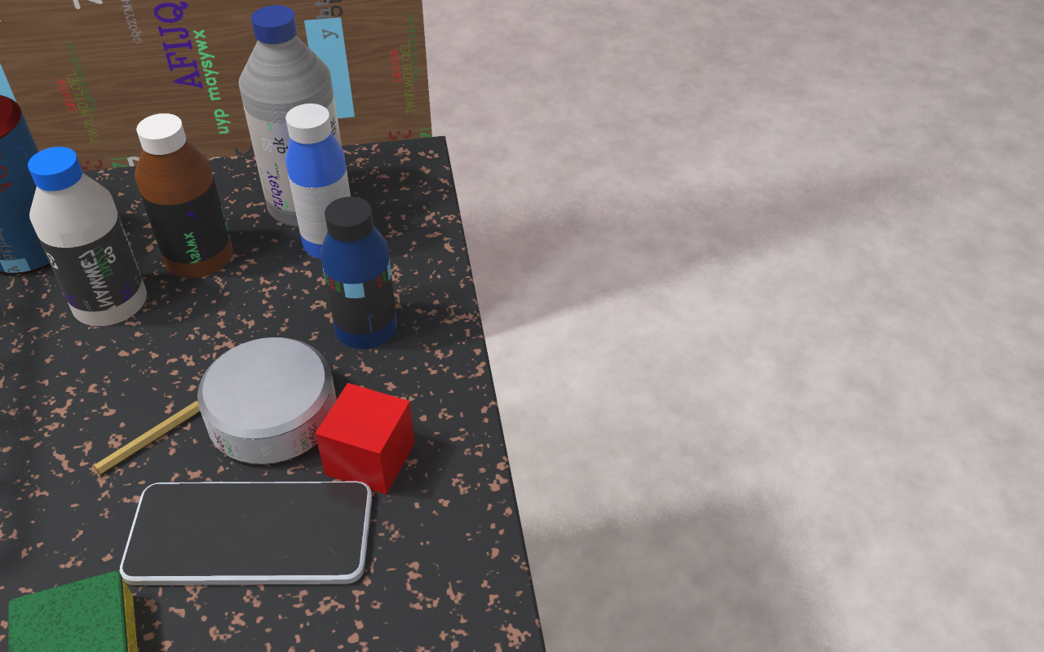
what depth is the can at <266, 399> at
Use inches. Tell me briefly.
Depth: 25.4 inches.

Of the phone at <249, 534> and the bottle at <314, 171>, which has the smaller depth? Answer in a sentence.
I'd say the phone.

Please tell me the depth of point <356, 200> as seen from the camera. Use inches. Tell me briefly.
26.3 inches, roughly.

camera to point <490, 308> distance pls
Use inches. Tell me briefly.
Roughly 65.9 inches from the viewpoint.

Of the two, point <174, 528> and point <988, 453>, which is closest to the camera? Answer in a sentence.
It's point <174, 528>.

